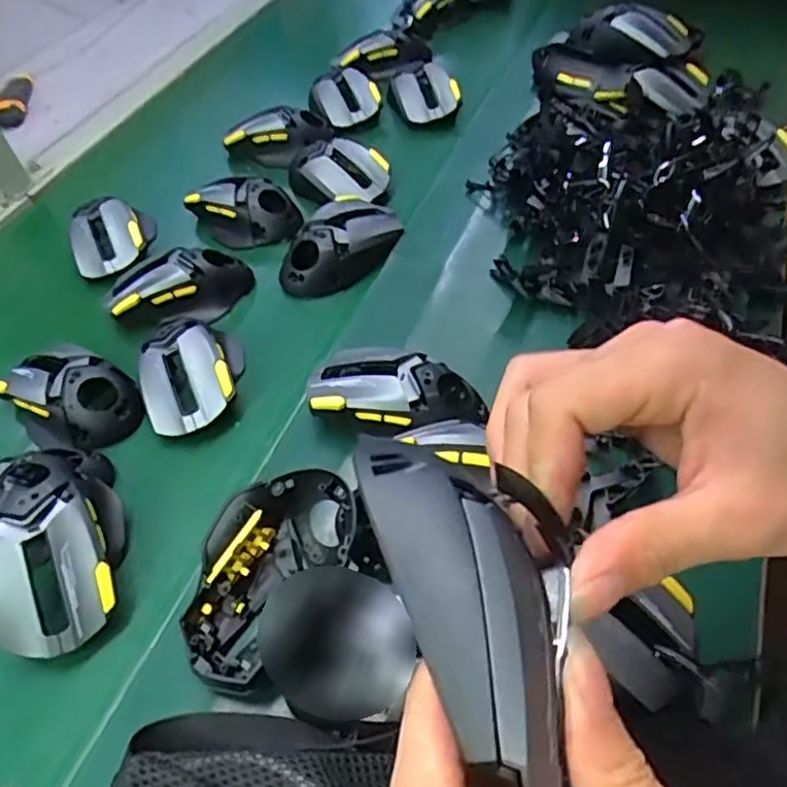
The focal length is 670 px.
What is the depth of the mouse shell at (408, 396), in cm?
44.2
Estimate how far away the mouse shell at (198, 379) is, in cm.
48.2
